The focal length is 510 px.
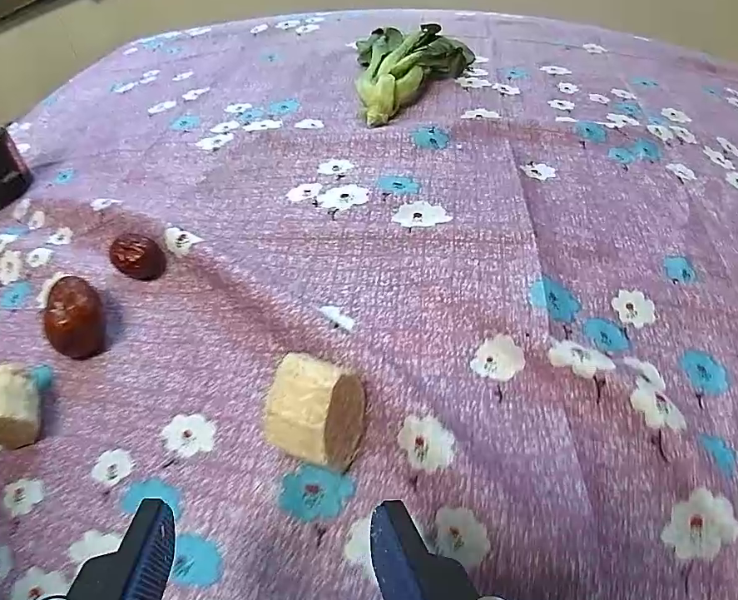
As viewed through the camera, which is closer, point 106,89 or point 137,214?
point 137,214

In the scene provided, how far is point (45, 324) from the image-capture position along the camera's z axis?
0.642ft

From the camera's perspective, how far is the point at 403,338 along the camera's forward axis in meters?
0.194

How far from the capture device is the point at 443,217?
9.69 inches

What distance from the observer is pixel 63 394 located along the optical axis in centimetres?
19.0

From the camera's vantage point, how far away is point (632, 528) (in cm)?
13.5

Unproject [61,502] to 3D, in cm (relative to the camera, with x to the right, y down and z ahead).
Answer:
(-11.2, 7.3, 15.3)

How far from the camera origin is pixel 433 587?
0.081 m

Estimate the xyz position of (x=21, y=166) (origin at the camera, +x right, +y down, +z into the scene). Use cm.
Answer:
(-26.9, -12.0, 33.4)

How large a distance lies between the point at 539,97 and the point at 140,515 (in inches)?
14.55

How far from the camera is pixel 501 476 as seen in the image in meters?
0.143

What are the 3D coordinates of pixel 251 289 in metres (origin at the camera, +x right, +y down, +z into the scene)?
(-0.047, -0.005, 0.203)

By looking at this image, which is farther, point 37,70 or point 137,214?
point 37,70

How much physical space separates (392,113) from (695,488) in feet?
0.921

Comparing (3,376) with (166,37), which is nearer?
(3,376)

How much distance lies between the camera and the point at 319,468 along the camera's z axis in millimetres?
160

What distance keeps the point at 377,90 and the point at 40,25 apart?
1.542 metres

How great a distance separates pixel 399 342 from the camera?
19.3cm

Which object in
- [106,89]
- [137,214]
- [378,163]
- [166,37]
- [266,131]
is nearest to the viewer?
[137,214]

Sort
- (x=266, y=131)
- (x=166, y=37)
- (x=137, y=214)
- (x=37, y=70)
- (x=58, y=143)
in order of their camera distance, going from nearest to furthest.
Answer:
(x=137, y=214) → (x=266, y=131) → (x=58, y=143) → (x=166, y=37) → (x=37, y=70)

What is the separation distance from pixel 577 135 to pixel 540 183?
0.239 ft

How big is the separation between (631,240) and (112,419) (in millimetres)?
252

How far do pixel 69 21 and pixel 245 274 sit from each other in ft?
5.086
